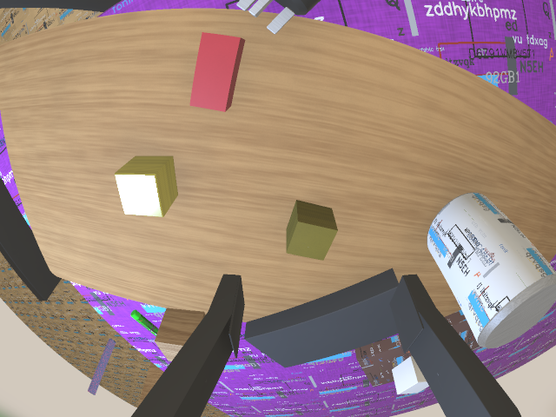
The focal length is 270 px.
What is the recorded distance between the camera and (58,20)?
29.16 inches

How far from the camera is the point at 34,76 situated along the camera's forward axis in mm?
136

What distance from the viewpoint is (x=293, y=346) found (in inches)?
10.42

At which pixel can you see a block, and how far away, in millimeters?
[216,71], 132 millimeters

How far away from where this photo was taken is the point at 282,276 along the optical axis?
0.783 feet

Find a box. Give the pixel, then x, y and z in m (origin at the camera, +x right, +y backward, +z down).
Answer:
(327,323), at (0.049, -0.240, 0.112)

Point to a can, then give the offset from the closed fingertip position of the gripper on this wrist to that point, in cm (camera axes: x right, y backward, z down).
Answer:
[491, 269], offset (11.7, -3.1, 0.7)

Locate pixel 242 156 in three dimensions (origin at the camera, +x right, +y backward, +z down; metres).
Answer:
(-0.024, -0.179, -0.035)

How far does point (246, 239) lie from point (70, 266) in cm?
23.2

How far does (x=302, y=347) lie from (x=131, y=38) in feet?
1.060

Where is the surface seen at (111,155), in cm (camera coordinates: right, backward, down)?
(-13.0, -17.7, -4.2)

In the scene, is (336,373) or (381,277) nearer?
(381,277)

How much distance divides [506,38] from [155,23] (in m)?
0.250

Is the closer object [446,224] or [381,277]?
[446,224]

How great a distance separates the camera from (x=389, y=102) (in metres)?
0.155

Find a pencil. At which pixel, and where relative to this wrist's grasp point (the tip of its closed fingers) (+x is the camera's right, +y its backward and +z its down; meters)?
(144, 322), offset (-0.184, -0.187, 0.111)

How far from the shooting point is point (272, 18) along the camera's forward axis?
0.130 metres

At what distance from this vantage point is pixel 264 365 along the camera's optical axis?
13.53 inches

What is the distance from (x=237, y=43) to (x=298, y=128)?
0.067m

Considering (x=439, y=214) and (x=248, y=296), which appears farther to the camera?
(x=248, y=296)

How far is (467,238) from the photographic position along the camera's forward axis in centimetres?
15.6
